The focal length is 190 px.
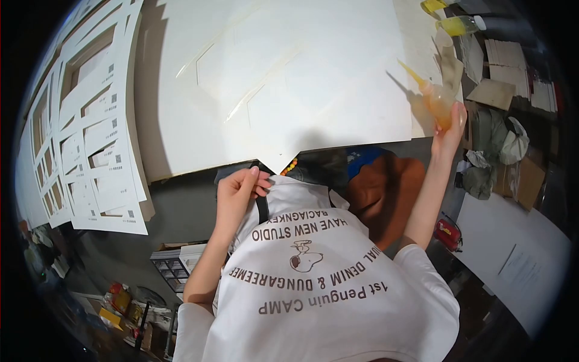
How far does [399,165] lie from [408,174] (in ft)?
0.20

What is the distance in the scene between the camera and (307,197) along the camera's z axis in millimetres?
353

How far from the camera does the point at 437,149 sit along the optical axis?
0.28m

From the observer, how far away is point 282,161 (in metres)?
0.31

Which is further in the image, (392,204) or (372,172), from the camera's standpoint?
(372,172)

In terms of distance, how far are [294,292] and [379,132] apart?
308mm

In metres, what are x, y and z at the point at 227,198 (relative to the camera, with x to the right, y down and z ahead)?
(-0.111, 0.028, 0.279)

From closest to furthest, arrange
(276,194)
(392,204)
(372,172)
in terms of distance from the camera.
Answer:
(276,194) < (392,204) < (372,172)

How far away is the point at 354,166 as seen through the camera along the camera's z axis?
0.86m

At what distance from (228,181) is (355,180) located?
1.863 feet

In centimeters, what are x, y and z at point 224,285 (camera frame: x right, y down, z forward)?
(-10.2, 14.5, 21.3)

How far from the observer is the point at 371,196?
0.66m

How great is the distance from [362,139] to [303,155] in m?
0.14

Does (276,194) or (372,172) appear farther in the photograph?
(372,172)

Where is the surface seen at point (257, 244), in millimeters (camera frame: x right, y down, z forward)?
(-57, 90, 250)

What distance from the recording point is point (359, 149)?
36.87 inches

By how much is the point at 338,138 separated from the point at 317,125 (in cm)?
4.5

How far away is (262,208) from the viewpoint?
1.129ft

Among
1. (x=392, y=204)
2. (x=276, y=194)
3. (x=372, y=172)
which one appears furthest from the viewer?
(x=372, y=172)

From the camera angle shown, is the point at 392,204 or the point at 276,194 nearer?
the point at 276,194

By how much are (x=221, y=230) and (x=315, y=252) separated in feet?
0.52

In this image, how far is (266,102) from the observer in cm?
27.2

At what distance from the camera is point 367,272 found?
197mm
